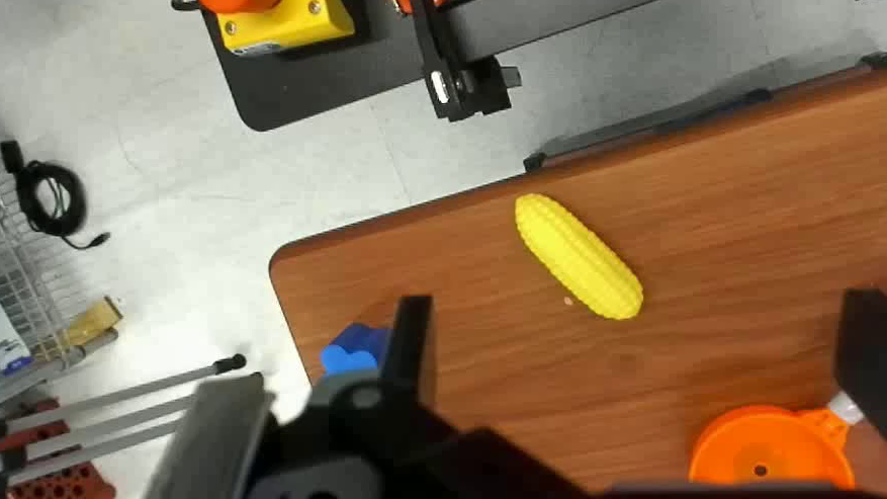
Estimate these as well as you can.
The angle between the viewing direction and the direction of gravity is 23 deg.
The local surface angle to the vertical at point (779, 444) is 83 deg.
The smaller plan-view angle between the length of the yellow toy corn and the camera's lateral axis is 42 deg.
